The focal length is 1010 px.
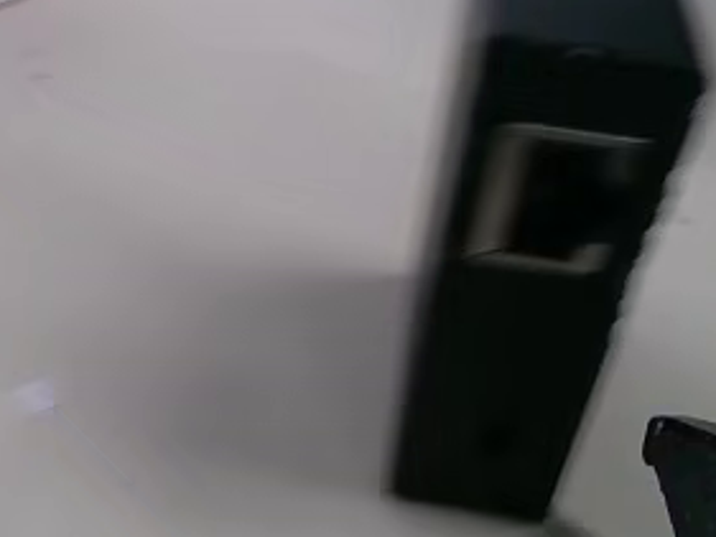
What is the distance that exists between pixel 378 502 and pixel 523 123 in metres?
0.048

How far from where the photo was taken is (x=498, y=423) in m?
0.108

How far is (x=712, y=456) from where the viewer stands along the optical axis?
0.316 ft

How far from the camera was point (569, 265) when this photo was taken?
97 millimetres

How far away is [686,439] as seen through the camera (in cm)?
10.2

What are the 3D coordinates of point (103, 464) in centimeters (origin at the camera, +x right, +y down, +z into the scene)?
(-2.9, 2.3, 11.2)

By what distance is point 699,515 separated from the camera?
97 millimetres

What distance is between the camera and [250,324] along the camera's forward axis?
0.134 meters

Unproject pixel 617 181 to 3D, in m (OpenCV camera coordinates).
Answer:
(0.022, -0.007, 0.093)

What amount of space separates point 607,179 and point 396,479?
4.3cm

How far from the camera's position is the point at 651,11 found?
0.094 metres

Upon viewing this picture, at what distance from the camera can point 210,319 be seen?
0.134m

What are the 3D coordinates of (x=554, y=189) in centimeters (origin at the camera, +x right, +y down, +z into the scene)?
(1.7, -0.7, 9.4)

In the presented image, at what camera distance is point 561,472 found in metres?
0.112
